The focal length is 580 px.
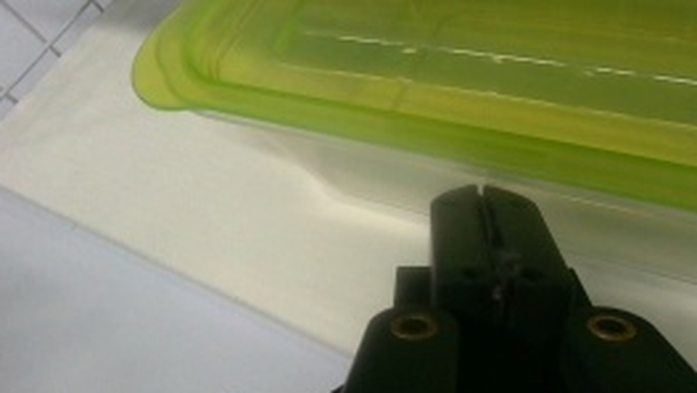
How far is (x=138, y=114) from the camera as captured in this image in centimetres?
20.3

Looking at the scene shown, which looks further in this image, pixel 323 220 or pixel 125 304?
pixel 125 304

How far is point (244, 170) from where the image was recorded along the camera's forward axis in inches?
6.80

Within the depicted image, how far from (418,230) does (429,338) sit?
7.2 centimetres

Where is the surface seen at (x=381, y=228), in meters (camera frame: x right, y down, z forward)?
(0.009, 0.008, 0.145)

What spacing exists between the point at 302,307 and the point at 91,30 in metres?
0.165

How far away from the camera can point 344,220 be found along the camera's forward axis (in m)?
0.151

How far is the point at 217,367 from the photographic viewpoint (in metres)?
0.155

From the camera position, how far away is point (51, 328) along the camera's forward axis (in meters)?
0.183

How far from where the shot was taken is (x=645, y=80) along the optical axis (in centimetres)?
14.7

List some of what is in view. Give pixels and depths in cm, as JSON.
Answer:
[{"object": "box", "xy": [603, 40], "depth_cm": 15.9}]

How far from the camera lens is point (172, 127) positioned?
0.193 m

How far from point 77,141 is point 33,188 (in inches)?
0.81

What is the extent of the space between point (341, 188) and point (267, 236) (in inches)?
0.92

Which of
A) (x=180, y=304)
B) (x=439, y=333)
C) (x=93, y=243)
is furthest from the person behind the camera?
(x=93, y=243)

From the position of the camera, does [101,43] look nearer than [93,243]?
No

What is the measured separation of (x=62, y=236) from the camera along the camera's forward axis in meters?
0.204

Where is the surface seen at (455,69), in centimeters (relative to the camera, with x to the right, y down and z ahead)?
(3.3, -3.8, 17.3)
